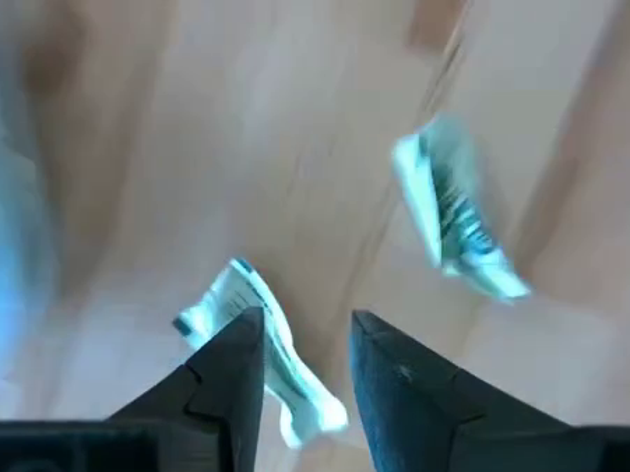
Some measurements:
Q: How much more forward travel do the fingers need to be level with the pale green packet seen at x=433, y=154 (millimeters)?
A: 38 millimeters
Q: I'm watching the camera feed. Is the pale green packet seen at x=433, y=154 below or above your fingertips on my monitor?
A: above
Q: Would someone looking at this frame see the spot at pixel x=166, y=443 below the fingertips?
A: yes
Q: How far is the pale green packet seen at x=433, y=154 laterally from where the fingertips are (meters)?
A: 0.037 meters to the right
